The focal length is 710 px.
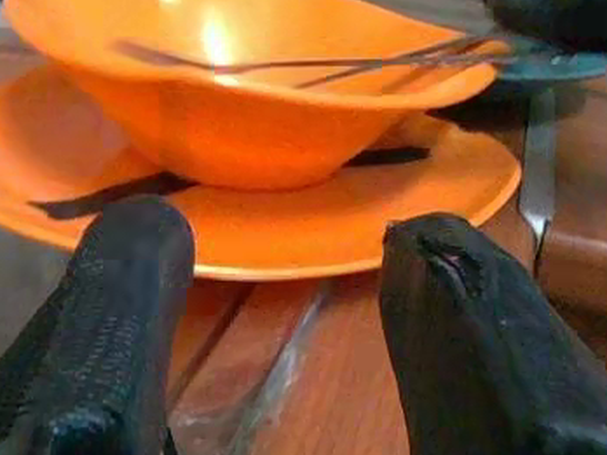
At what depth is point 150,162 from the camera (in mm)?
273

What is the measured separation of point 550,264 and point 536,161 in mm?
67

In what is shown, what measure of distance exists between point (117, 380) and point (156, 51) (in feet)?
0.94

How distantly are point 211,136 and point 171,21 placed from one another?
0.14m

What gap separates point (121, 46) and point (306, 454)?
0.690 feet

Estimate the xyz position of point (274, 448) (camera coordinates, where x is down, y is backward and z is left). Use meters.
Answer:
(0.055, -0.178, 0.008)

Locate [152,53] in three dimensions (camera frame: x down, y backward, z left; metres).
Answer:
(-0.083, -0.324, 0.072)

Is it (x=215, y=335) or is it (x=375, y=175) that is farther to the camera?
(x=375, y=175)

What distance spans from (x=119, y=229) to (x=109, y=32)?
0.25 meters

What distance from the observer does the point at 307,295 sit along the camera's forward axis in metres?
0.23

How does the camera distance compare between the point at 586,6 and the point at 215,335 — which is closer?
the point at 215,335

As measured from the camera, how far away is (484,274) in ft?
0.27

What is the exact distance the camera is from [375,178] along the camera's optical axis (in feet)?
0.98

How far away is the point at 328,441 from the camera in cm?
18.3

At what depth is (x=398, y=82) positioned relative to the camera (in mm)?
301

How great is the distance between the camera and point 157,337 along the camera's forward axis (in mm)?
73

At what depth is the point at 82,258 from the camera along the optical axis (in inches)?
3.16

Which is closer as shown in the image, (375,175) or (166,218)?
(166,218)

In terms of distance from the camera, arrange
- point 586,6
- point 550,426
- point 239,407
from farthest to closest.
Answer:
point 586,6, point 239,407, point 550,426

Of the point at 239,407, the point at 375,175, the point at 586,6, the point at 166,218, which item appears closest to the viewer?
the point at 166,218

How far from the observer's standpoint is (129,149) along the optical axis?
0.28 meters

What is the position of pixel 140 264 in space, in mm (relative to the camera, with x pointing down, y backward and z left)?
(4, -80, 19)

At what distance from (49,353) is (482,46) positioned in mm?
258
